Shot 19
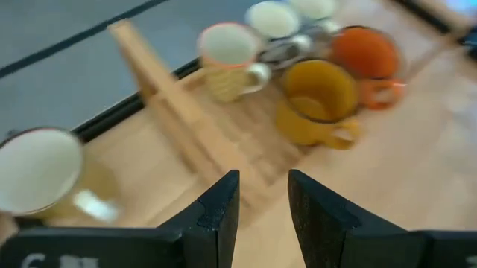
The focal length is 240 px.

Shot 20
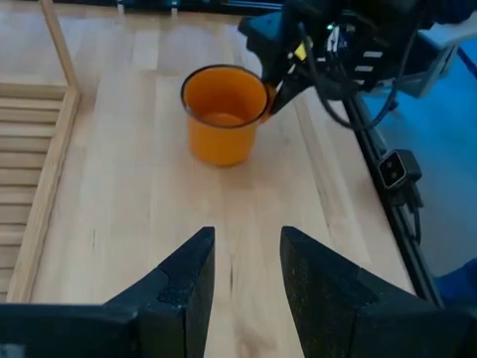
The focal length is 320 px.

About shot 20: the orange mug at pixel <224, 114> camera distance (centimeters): 48.6
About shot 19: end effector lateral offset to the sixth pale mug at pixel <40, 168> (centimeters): left 21.8
